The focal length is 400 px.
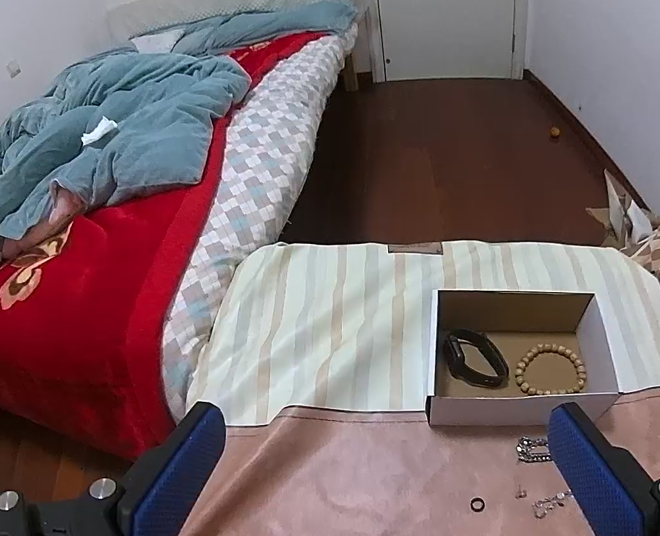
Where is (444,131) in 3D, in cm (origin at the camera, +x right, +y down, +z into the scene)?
(50.0, -62.5, 165.1)

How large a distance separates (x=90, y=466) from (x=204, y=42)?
1842mm

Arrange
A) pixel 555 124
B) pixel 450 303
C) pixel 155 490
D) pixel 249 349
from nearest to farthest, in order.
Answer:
pixel 155 490 → pixel 450 303 → pixel 249 349 → pixel 555 124

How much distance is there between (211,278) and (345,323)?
20.4cm

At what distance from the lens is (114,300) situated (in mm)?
483

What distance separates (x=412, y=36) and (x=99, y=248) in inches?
82.33

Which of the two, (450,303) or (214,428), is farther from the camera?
(450,303)

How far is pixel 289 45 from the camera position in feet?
4.350

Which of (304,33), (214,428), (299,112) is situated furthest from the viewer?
(304,33)

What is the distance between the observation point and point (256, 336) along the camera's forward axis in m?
0.467

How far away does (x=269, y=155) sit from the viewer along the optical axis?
76.3cm

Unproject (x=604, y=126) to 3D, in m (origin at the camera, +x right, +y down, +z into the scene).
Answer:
(1.085, -0.604, 1.239)

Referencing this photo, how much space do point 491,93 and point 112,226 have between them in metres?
2.039

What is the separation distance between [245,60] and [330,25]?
43.8 cm

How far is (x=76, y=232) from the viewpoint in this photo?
0.644m

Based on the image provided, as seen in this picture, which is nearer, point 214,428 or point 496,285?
point 214,428

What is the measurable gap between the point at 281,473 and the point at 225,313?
0.742 feet

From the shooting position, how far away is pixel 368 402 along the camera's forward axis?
385 millimetres

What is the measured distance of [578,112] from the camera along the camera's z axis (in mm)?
1464

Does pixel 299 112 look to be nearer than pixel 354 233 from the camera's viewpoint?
Yes

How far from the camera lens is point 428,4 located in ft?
5.954

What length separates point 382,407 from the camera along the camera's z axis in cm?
37.9

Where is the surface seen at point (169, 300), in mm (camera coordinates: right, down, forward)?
(-209, 40, 482)
